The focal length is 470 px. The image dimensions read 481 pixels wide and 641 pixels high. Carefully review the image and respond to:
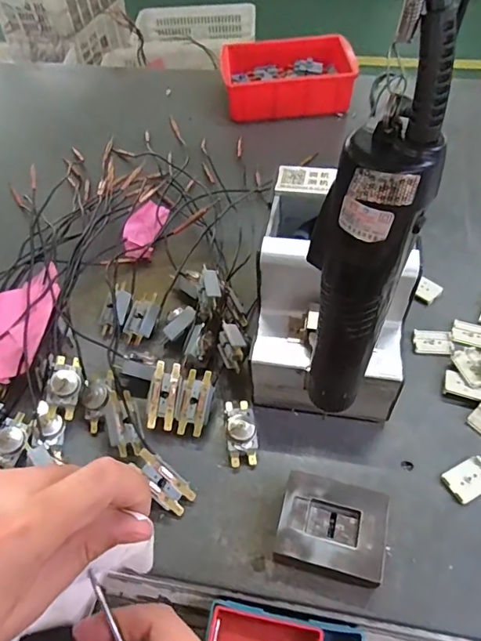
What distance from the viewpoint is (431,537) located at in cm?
37.4

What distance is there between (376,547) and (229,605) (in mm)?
121

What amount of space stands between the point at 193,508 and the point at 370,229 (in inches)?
11.71

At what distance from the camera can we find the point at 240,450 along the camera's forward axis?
41.2cm

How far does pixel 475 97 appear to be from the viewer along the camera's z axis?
76.5 cm

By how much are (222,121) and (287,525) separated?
613 millimetres

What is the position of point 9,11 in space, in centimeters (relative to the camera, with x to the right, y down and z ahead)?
(-93.7, -125.5, 191.0)

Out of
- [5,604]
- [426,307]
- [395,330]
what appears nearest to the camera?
[5,604]

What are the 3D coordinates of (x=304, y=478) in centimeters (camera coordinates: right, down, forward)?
(5.2, 12.8, 38.2)

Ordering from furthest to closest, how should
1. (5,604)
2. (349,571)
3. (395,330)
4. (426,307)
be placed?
(426,307) > (395,330) > (349,571) > (5,604)

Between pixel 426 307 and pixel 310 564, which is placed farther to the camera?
pixel 426 307

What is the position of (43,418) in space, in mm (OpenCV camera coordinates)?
(-177, 88, 423)

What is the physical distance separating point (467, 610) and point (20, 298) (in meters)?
0.468

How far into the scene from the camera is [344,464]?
414mm

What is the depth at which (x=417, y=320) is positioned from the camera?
1.646 ft

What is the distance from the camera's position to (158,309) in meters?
0.499

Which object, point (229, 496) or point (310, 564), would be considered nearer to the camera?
point (310, 564)

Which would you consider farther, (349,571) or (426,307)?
(426,307)

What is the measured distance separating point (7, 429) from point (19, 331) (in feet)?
0.304

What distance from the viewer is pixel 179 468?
1.361ft

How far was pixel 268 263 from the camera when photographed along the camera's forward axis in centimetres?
38.3

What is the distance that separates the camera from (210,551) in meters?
0.376

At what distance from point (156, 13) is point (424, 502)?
2.342m
